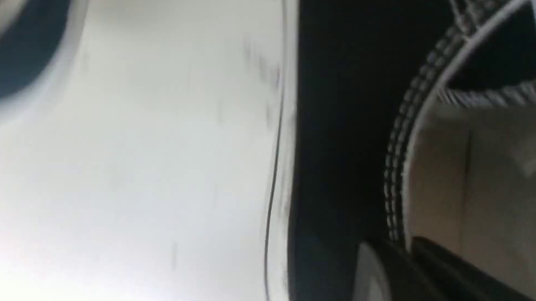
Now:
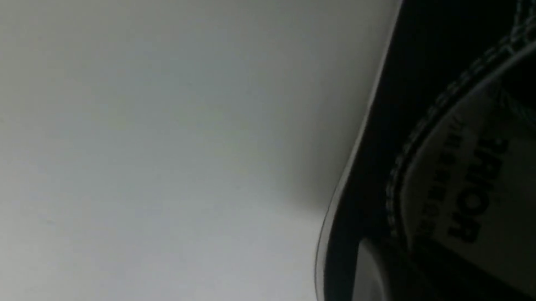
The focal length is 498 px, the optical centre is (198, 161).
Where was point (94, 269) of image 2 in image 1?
out of view
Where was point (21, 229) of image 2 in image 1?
out of view
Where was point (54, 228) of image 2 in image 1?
out of view
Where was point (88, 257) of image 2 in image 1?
out of view
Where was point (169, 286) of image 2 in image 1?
out of view
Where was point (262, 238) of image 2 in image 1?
out of view
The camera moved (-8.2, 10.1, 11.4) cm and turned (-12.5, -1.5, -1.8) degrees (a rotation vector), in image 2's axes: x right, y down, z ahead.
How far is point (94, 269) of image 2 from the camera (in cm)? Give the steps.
Match in image 1: out of view, so can't triangulate
Depth by eye ≈ 21.7 cm
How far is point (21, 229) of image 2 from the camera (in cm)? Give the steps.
Match in image 1: out of view, so can't triangulate
Depth by eye ≈ 21.2 cm
